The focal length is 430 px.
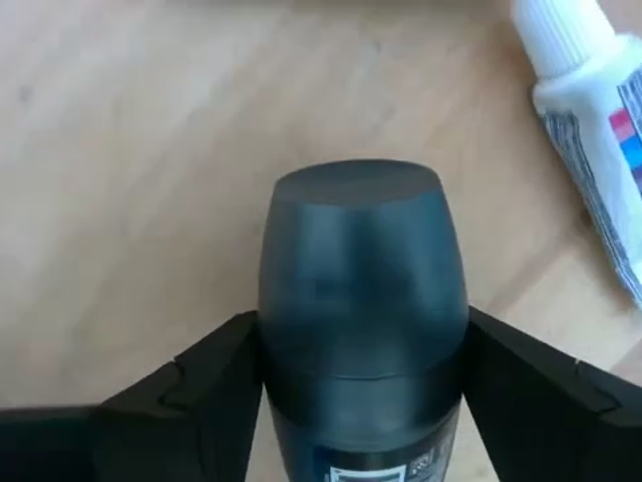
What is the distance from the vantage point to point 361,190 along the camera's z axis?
0.08 m

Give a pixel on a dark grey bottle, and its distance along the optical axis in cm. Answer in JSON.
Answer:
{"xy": [364, 301], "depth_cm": 7.6}

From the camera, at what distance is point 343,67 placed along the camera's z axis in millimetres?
100

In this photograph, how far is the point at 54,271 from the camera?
9.9 cm

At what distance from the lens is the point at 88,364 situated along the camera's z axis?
10.5 cm

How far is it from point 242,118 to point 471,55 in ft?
0.18

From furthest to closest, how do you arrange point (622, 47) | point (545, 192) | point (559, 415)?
point (545, 192)
point (622, 47)
point (559, 415)

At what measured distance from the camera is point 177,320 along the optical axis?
10.5 centimetres

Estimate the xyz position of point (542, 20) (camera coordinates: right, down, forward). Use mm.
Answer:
(46, -46, 90)

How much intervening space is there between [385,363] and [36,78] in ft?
0.30

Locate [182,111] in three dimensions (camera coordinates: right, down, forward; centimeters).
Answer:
(-3.1, -2.9, 9.7)

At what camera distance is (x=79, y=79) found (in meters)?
0.09

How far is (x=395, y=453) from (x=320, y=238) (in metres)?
0.04

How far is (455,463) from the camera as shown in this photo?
0.12 m

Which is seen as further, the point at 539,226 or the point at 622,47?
the point at 539,226

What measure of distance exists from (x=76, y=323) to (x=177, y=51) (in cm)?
6.7

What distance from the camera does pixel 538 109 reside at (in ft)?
0.33

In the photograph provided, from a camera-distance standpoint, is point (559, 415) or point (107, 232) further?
point (107, 232)
